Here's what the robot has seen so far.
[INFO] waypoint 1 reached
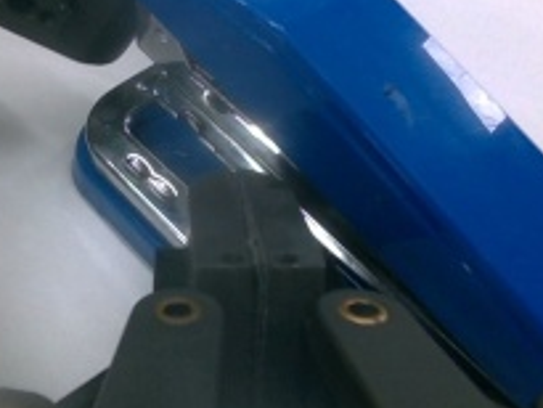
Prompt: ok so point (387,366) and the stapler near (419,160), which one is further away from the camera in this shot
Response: I'd go with the stapler near (419,160).

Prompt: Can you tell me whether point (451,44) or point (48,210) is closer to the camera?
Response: That would be point (48,210).

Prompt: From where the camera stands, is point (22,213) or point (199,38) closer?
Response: Should be point (199,38).

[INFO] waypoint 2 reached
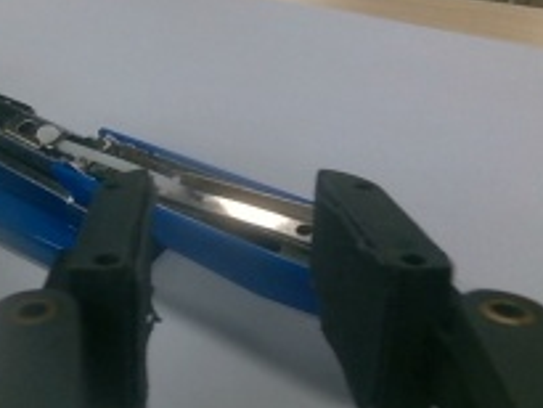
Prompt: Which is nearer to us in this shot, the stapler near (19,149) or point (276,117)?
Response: The stapler near (19,149), I think.

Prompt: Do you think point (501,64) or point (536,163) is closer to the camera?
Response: That's point (536,163).

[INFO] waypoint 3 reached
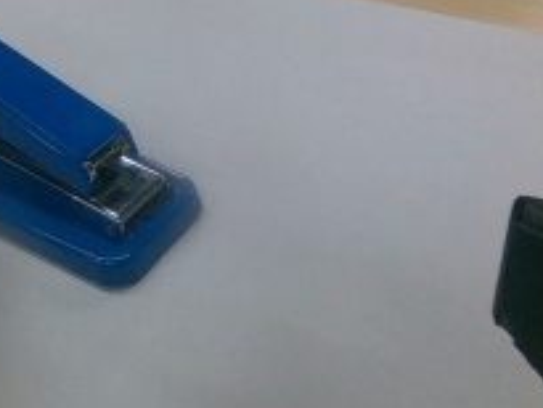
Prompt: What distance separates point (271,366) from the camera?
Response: About 15.8 centimeters.

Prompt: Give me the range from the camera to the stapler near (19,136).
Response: It's 17.3 centimeters away.

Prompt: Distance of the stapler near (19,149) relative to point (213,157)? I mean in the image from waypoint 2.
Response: Around 7.5 centimeters, point to point.

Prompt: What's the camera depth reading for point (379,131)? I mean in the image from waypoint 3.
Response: About 23.6 centimeters.

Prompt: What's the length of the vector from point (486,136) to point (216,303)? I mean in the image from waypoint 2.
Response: Best guess: 13.2 centimeters.

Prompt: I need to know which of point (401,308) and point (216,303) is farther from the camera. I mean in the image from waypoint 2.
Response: Point (216,303).

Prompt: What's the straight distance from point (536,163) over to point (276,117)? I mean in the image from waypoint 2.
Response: I get 9.9 centimeters.

